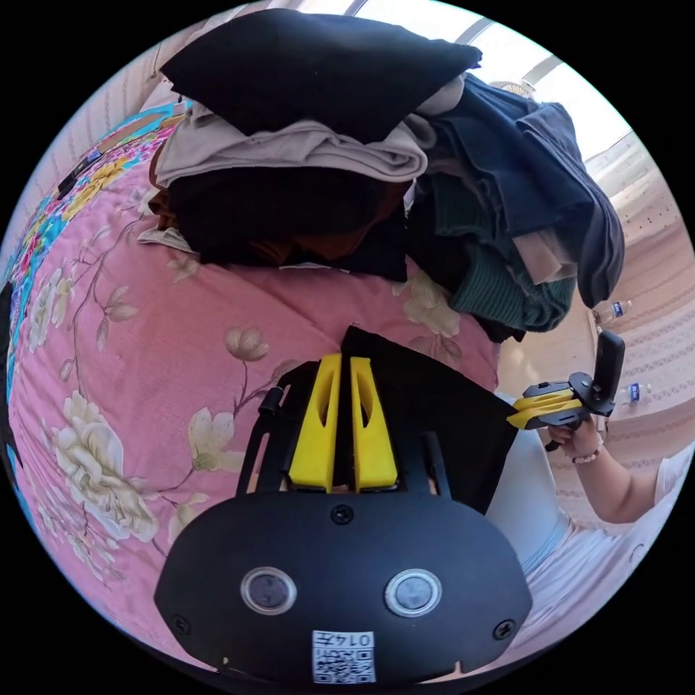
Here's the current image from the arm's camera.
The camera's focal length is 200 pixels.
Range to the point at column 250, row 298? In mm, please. The depth is 167 millimetres.
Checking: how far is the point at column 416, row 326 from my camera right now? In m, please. Somewhere near 0.218 metres.
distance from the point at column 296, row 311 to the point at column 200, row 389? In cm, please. My estimate is 10.7 centimetres.
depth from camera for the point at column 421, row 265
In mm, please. 244 millimetres from the camera.
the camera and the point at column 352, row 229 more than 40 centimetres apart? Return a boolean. false
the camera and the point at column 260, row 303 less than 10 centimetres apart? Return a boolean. false
